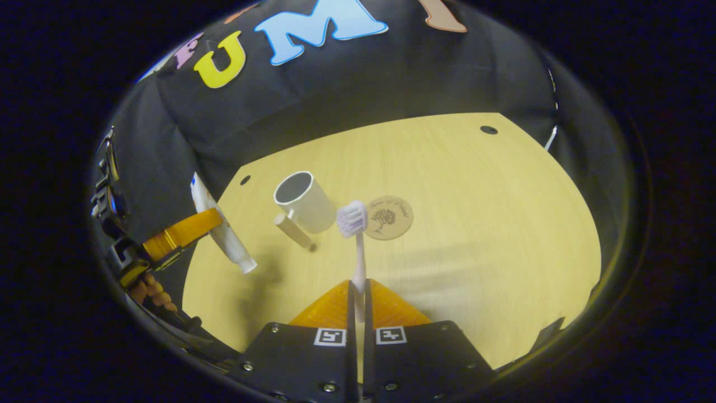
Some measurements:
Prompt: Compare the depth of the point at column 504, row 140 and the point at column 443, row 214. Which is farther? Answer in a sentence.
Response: Comparing how far the point at column 504, row 140 and the point at column 443, row 214 are from the camera, the farther is the point at column 504, row 140.

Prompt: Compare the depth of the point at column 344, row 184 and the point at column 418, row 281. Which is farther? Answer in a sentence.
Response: Comparing how far the point at column 344, row 184 and the point at column 418, row 281 are from the camera, the farther is the point at column 344, row 184.

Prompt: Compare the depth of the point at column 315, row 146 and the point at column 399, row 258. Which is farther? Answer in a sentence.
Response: Comparing how far the point at column 315, row 146 and the point at column 399, row 258 are from the camera, the farther is the point at column 315, row 146.

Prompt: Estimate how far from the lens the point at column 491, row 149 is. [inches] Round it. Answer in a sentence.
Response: The distance from the camera to the point at column 491, row 149 is 13 inches.

